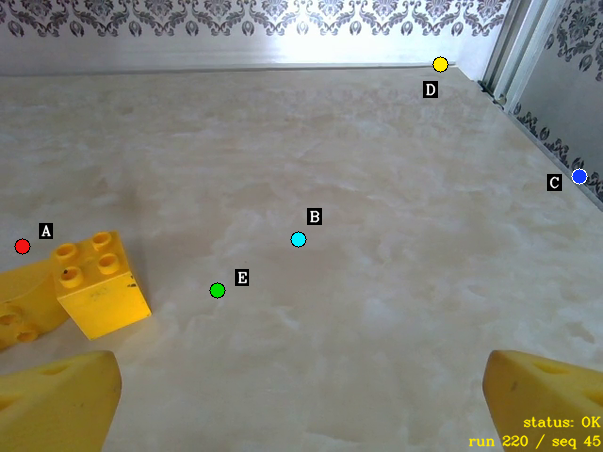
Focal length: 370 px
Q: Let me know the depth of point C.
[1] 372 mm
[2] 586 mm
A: 1
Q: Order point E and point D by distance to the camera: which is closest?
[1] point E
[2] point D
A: 1
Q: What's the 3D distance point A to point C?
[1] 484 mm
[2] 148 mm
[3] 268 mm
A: 1
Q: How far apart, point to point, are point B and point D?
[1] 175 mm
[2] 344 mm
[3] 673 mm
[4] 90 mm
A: 2
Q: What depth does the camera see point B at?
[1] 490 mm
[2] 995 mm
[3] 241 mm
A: 3
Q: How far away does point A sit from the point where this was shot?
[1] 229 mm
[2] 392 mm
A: 1
